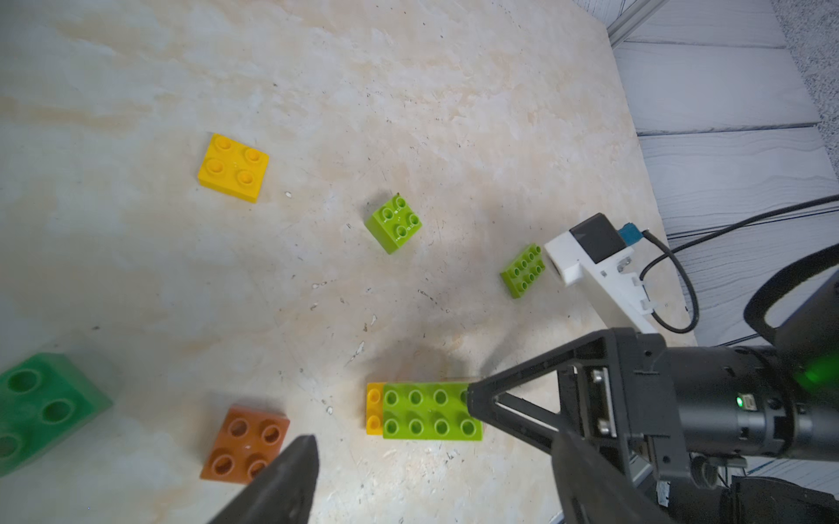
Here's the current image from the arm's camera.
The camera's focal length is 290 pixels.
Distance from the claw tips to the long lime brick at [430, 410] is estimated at 10.3 cm.
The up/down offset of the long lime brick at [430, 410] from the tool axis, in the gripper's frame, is 7.2 cm down.
